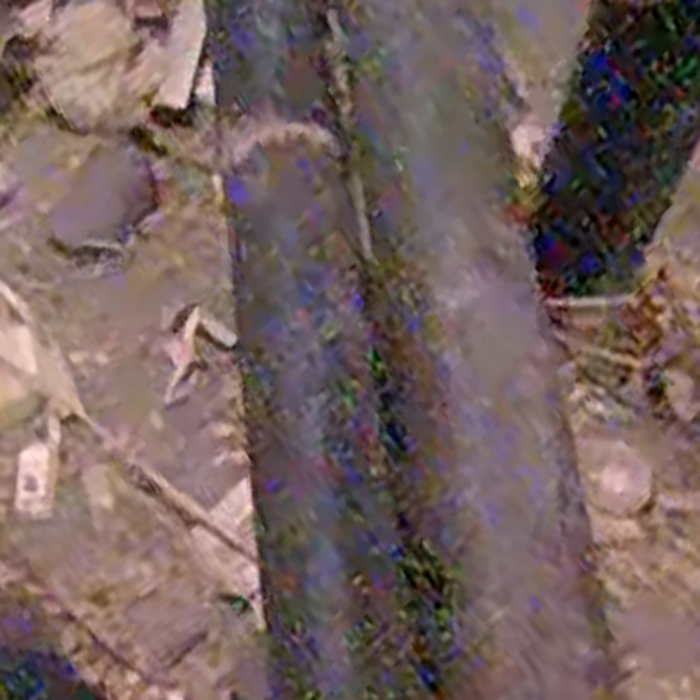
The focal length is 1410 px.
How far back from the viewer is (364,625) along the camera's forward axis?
62.4cm

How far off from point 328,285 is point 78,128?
0.188m

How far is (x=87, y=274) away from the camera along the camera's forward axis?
28.71 inches

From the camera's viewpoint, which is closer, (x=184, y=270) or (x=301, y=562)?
(x=301, y=562)

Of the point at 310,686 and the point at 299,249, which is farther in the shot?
the point at 299,249

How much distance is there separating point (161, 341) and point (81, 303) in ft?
0.154

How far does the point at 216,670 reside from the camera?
24.53 inches

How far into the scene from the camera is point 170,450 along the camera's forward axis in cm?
68.6

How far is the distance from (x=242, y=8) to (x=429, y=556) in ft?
1.092

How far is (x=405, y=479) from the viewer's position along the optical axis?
0.646 metres

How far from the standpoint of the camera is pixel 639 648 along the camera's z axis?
64.7cm

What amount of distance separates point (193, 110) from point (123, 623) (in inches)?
11.60

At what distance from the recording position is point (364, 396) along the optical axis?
667 millimetres

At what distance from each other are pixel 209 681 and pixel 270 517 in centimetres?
8.2

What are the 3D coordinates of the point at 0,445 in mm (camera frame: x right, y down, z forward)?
(-170, 47, 684)

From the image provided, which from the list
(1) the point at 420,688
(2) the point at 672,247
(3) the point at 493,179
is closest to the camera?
(1) the point at 420,688

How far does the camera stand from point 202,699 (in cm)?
61.7

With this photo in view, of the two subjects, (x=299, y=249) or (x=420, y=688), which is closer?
(x=420, y=688)

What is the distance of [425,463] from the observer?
0.646 meters

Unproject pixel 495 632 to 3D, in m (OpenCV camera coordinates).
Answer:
(0.064, 0.124, 0.618)

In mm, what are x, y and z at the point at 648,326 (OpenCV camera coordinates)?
(154, -12, 732)

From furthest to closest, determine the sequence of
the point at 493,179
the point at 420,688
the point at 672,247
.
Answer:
1. the point at 672,247
2. the point at 493,179
3. the point at 420,688

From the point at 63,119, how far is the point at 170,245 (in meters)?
0.108
